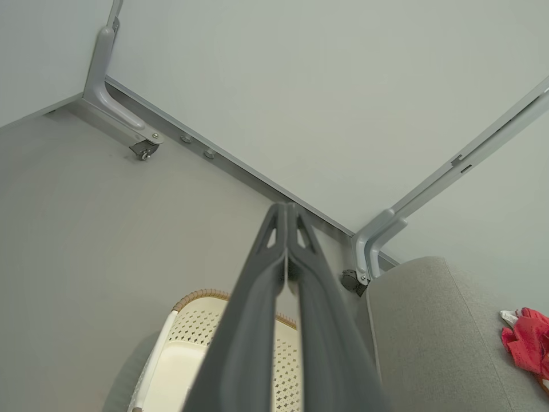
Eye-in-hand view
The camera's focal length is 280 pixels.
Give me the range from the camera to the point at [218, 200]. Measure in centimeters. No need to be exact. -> 84cm.
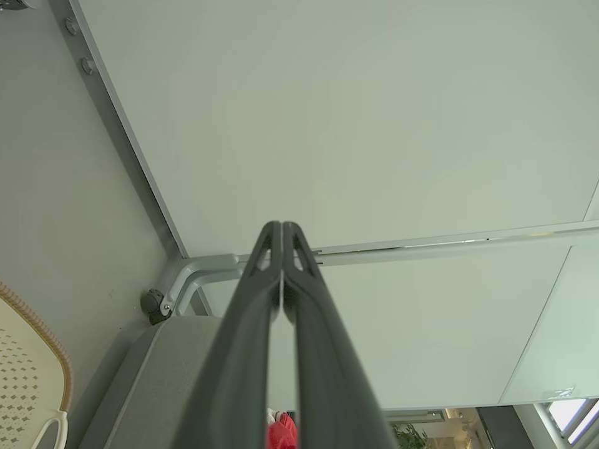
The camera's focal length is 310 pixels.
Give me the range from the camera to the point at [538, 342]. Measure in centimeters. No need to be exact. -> 122cm.
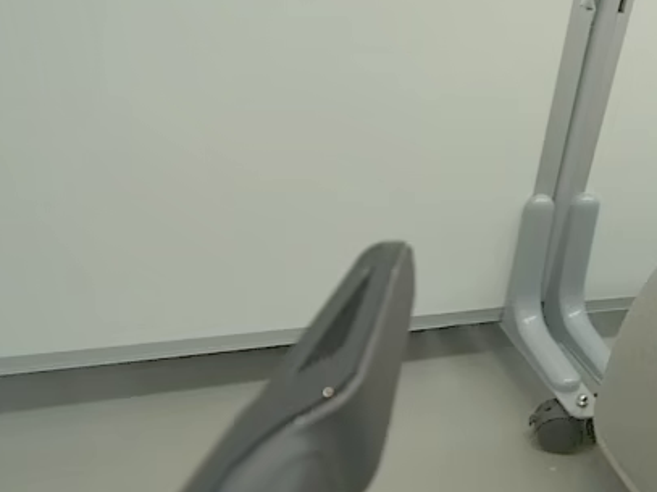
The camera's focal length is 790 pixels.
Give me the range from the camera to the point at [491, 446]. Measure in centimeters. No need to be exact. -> 88cm.
